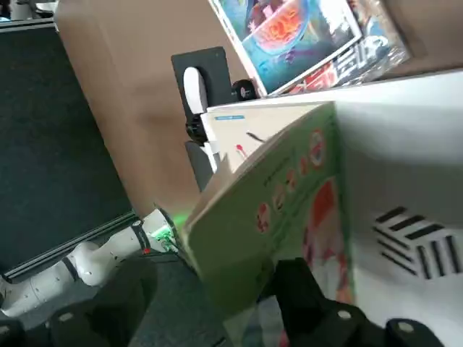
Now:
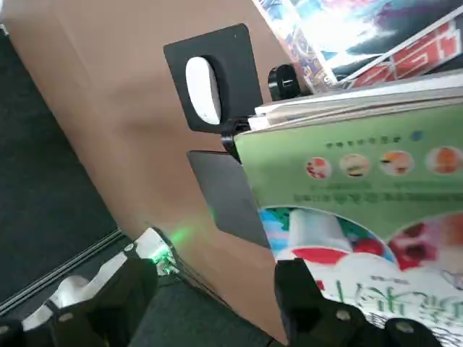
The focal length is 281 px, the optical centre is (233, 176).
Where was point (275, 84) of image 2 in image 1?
[236, 92]
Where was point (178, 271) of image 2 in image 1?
[177, 250]
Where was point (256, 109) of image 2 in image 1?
[207, 109]
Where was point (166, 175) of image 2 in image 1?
[171, 161]
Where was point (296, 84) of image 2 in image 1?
[253, 93]
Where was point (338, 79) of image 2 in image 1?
[268, 92]
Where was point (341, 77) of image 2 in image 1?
[269, 92]
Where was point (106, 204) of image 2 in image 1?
[124, 187]
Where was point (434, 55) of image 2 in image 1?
[325, 82]
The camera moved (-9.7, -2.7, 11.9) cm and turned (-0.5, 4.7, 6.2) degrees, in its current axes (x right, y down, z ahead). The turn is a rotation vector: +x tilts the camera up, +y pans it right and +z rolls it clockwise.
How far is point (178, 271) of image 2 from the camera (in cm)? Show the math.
Same point in image 1: (177, 250)
Lens distortion: small
Corrected for the turn = (177, 250) rotated by (0.5, -4.7, -6.2) degrees = (161, 256)
Disparity in x = 161 - 178 = -17 px
Pixels from centre = 161 - 233 = -72 px
Depth = (focal length · move right - pixels from centre · move ahead) / disparity = (281 · (-9.7) - (-72) · 11.9) / (-17) = (-2725.7 - (-856.8)) / (-17) = -1868.9 / (-17) = 109.9 cm
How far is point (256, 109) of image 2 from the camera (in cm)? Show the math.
Same point in image 1: (207, 109)
Lens distortion: small
Corrected for the turn = (207, 109) rotated by (0.5, -4.7, -6.2) degrees = (176, 110)
Disparity in x = 176 - 256 = -80 px
Pixels from centre = 176 - 233 = -57 px
Depth = (focal length · move right - pixels from centre · move ahead) / disparity = (281 · (-9.7) - (-57) · 11.9) / (-80) = (-2725.7 - (-678.3)) / (-80) = -2047.4 / (-80) = 25.6 cm
